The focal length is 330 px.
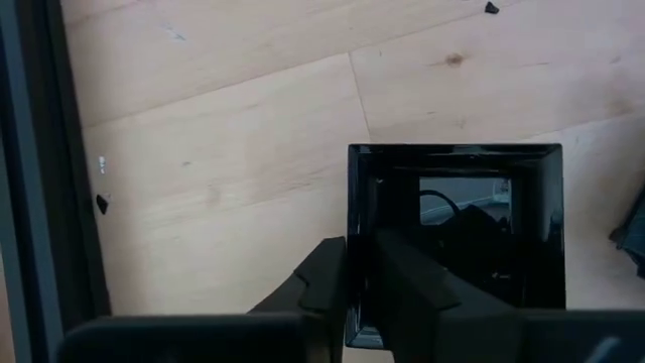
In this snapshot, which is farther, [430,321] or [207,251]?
[207,251]

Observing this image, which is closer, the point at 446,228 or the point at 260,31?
the point at 446,228

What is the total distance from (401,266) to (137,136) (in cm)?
12.0

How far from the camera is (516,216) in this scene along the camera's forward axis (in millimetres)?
99

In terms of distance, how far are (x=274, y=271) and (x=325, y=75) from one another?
0.255ft

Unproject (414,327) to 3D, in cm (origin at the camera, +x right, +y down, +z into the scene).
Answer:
(1.9, 3.1, 6.9)

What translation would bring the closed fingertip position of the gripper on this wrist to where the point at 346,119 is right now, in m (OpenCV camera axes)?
(-0.002, -0.044, 0.014)

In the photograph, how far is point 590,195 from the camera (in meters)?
0.11

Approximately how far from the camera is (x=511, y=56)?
0.12m

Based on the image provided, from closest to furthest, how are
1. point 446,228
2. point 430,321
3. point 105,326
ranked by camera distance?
point 105,326
point 430,321
point 446,228

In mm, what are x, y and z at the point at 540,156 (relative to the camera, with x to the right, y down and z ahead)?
(60, -8, 90)

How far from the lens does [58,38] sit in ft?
0.46

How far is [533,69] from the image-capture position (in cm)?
11.4

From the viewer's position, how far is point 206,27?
0.438ft

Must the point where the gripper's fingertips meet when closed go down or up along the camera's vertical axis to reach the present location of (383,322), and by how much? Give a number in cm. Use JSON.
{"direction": "down", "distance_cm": 2.1}

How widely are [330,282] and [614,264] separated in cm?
10.3

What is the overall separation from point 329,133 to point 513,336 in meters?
0.10

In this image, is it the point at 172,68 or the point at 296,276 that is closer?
the point at 296,276

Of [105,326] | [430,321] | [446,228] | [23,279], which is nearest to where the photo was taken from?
[105,326]

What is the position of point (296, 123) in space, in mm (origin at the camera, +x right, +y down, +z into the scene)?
(-11, -24, 126)

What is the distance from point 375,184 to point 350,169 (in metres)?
0.01

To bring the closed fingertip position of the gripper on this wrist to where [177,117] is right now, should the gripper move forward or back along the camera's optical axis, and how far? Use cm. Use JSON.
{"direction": "forward", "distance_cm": 2.4}

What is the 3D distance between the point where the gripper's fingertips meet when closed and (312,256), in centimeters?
2.8

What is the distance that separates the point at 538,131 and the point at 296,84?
8.9 centimetres

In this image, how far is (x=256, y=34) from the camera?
0.426 ft

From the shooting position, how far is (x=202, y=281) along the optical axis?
130mm

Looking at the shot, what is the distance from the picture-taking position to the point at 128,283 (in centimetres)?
13.4
